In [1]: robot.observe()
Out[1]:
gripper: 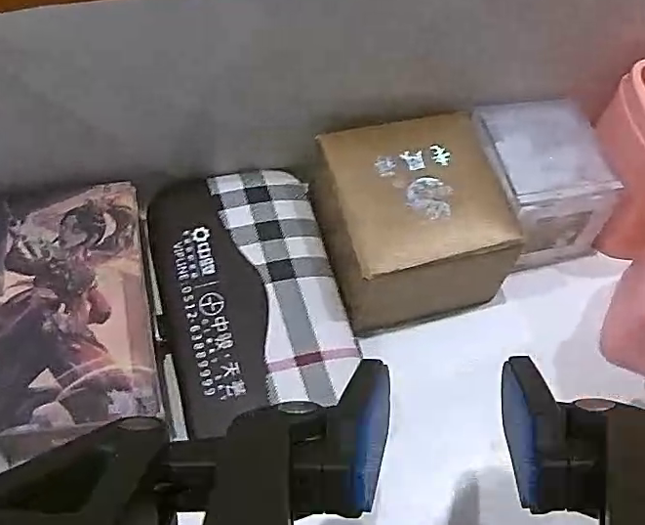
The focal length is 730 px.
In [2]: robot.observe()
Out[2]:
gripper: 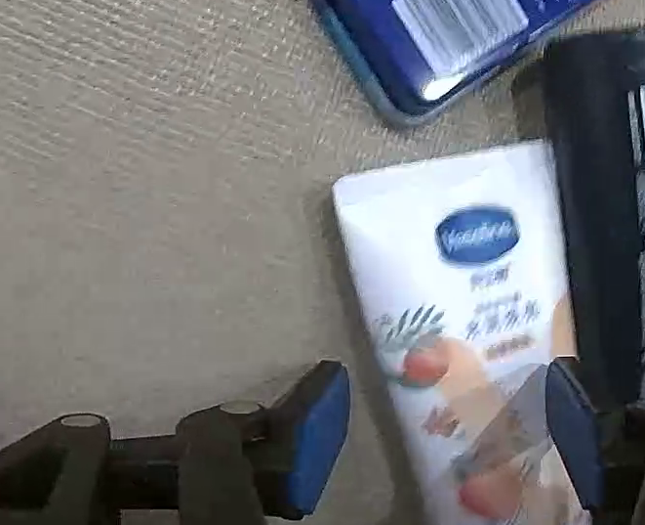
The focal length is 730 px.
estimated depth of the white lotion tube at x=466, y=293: 148 mm.
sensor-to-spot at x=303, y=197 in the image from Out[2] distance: 144 mm.
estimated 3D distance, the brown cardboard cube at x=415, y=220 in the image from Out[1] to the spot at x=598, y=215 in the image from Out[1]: 74 mm.
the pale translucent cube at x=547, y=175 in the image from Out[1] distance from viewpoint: 235 mm.
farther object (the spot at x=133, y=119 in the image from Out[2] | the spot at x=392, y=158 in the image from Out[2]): The spot at x=392, y=158 in the image from Out[2].
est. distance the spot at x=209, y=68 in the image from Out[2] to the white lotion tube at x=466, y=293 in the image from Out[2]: 69 mm.
